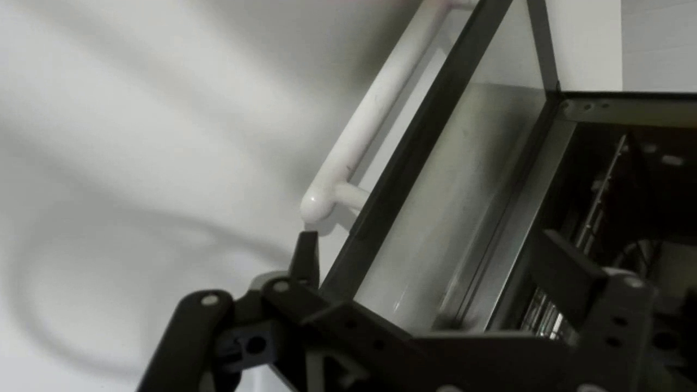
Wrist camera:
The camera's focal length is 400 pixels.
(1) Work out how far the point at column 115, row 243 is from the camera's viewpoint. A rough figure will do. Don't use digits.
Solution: one hundred ninety-one millimetres
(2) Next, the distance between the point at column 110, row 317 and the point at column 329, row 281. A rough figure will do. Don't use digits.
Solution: one hundred seven millimetres
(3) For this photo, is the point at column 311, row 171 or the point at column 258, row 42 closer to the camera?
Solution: the point at column 258, row 42
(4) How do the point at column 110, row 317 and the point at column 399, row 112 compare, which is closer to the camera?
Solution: the point at column 110, row 317
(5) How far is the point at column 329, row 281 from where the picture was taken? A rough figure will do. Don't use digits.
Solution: two hundred three millimetres
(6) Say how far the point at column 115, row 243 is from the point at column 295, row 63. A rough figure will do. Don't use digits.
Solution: one hundred thirty-six millimetres
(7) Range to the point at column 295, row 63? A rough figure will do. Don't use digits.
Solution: two hundred thirty-five millimetres
